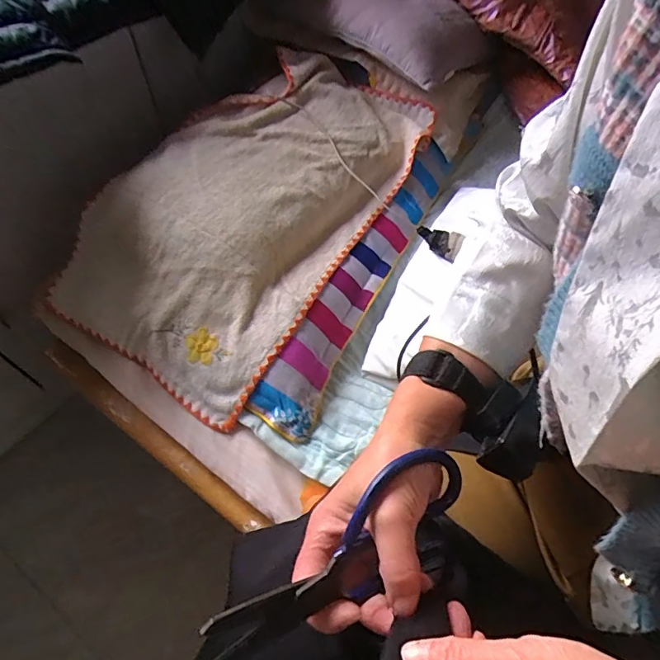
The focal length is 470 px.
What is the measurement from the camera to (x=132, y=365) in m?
0.622

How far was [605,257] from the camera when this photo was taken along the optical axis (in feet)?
0.664

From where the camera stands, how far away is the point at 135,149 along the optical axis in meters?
0.792

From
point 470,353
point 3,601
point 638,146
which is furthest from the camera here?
point 3,601

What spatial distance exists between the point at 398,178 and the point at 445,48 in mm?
224

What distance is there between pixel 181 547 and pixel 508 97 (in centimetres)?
105.3

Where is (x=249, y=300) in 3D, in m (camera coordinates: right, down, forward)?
(-0.099, -0.036, 0.578)

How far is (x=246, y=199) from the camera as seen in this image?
24.66 inches

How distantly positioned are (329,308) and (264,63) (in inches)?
20.77

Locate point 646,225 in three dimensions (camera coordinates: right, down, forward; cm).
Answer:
(12.4, -4.1, 18.3)

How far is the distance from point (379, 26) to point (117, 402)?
0.668 metres

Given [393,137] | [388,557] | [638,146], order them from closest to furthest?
[638,146]
[388,557]
[393,137]

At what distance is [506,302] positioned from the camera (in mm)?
333

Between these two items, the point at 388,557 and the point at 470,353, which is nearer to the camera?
the point at 388,557

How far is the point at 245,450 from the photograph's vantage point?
0.568 metres

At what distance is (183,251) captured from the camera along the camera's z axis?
57.9cm

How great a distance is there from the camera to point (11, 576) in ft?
2.816

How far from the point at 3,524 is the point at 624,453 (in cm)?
108.2

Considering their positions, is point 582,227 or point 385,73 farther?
point 385,73

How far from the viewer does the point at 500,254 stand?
0.337m

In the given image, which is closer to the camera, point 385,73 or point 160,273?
point 160,273

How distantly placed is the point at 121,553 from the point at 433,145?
924 mm

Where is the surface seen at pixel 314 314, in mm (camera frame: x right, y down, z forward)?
(-19, -19, 594)
